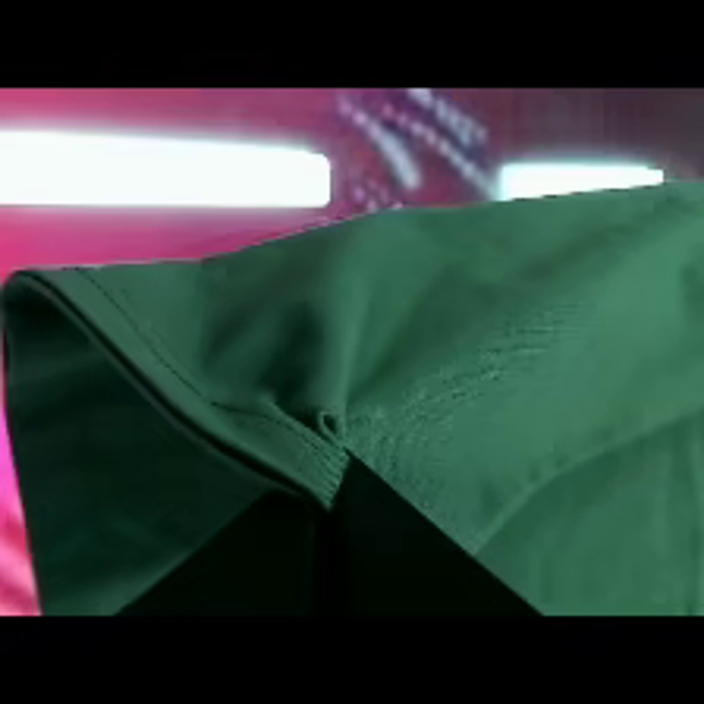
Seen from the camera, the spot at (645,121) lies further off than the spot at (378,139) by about 8.3cm.
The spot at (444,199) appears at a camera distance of 30.2cm.
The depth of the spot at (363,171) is 28.0cm.
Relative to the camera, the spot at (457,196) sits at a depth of 30.5cm.
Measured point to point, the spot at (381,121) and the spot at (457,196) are 4.5cm apart.
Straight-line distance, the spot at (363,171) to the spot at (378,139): 1.4cm.
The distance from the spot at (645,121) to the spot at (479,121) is 11.0cm.
